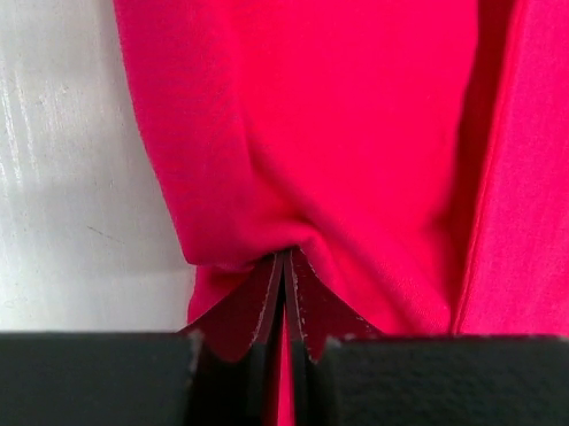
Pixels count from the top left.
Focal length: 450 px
how far is pixel [150, 2] from pixel [269, 327] in real life
0.085 m.
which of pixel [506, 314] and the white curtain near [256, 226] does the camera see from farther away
The camera can't see the white curtain from here.
What is the distance between the camera and pixel [348, 403]?
0.031 m.
Where in the image do you see the cloth, and how far from the camera (in m)?
[298, 92], 0.130 m
